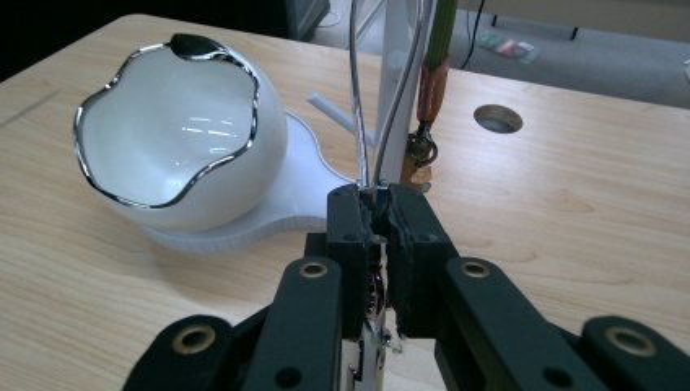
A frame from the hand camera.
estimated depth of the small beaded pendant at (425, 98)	184 millimeters
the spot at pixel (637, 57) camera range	1741 millimeters
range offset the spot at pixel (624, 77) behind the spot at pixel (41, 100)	1239 millimeters
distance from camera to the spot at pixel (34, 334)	222 millimeters
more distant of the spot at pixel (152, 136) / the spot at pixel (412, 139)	the spot at pixel (152, 136)
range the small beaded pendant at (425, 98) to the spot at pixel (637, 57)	2193 millimeters
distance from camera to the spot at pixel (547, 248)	265 millimeters
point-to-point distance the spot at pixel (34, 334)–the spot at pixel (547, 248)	355 millimeters
